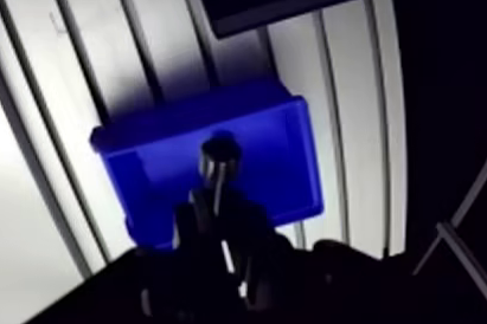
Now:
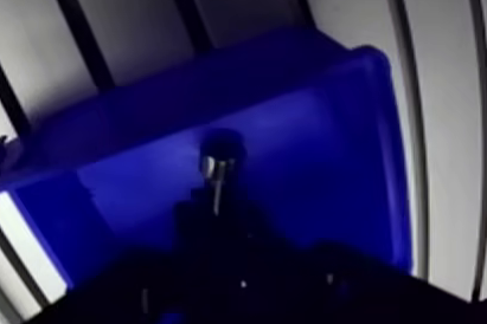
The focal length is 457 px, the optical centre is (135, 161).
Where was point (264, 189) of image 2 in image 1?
[243, 168]
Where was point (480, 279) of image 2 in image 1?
[388, 242]
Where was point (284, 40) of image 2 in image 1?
[260, 88]
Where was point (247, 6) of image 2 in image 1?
[242, 65]
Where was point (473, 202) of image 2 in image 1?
[377, 188]
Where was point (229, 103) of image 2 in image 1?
[231, 120]
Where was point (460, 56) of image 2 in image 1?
[366, 98]
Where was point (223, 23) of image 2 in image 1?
[228, 73]
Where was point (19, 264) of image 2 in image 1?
[85, 209]
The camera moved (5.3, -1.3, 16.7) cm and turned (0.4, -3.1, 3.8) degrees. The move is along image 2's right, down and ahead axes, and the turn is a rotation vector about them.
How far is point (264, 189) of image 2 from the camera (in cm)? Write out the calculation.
Same point in image 1: (243, 168)
Lens distortion: small
Without the rotation = (243, 168) rotated by (-0.4, 3.1, -3.8) degrees = (270, 163)
Parallax in y = 163 − 189 = -26 px
Pixels from centre = 163 − 161 = 2 px
Depth = (focal length × move down − pixels from centre × move ahead) ÷ parallax = (457 × (-1.3) − 2 × 16.7) ÷ (-26) = (-594.1 − 33.4) ÷ (-26) = -627.5 ÷ (-26) = 24.1 cm
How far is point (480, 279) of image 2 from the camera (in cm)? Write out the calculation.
Same point in image 1: (388, 242)
Lens distortion: too large to triangulate
Estimated depth ≈ 25.9 cm
